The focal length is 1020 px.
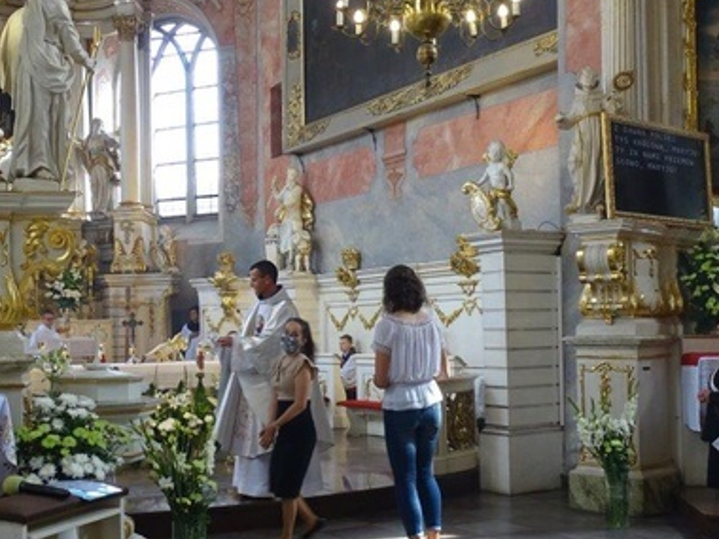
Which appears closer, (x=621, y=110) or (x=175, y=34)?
(x=621, y=110)

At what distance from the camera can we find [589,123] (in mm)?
8619

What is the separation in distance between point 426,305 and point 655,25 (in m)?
4.51

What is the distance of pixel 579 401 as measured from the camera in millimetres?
8894

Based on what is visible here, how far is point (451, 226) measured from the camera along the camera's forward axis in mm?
13189

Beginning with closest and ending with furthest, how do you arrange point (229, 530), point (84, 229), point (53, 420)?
point (53, 420) → point (229, 530) → point (84, 229)

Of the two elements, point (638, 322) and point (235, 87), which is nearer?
point (638, 322)

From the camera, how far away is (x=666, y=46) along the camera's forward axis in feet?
31.2

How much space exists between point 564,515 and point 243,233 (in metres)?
10.7

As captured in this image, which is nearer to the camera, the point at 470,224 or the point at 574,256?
the point at 574,256

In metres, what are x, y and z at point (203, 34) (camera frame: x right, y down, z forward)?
(-2.85, -4.27, 18.94)

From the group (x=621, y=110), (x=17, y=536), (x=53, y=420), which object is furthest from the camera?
(x=621, y=110)

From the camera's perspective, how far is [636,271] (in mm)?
8670

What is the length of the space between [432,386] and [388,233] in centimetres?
831

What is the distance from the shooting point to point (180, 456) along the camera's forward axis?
536 cm

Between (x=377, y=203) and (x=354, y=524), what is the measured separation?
24.8 ft

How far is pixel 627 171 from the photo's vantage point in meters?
8.50

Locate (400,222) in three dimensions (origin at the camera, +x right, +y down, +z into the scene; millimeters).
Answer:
(562, -645, 14159)

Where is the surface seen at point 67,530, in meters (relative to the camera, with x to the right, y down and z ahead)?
(-1.10, 0.98, 3.79)

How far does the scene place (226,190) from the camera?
1780 centimetres

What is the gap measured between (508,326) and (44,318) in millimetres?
6068

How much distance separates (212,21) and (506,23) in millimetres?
10430

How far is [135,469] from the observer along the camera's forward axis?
965cm
